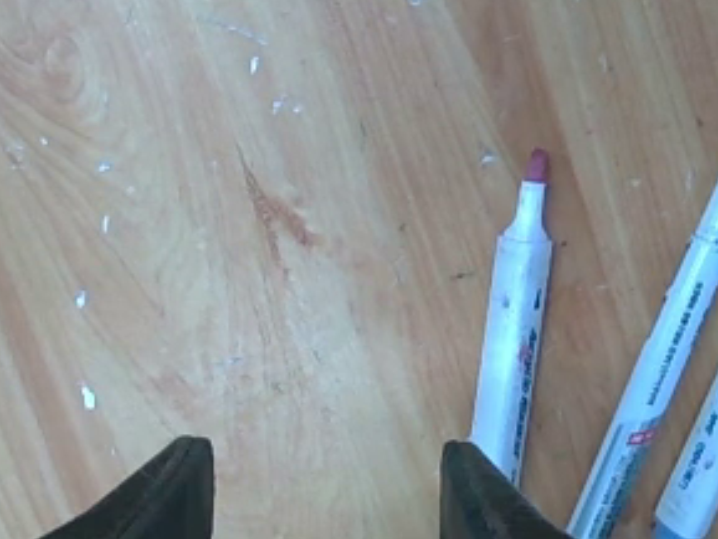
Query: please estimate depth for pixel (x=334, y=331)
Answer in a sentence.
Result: In this image, the depth of pixel (x=334, y=331) is roughly 24.0 cm.
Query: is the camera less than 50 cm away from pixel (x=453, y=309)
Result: Yes.
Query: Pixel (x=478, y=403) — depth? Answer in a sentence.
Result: The camera sees pixel (x=478, y=403) at a depth of 23.3 cm.
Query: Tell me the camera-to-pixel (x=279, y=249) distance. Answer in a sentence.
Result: The range from the camera to pixel (x=279, y=249) is 23.8 cm.
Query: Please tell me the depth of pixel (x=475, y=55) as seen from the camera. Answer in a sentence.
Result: Pixel (x=475, y=55) appears at a camera distance of 22.4 cm.
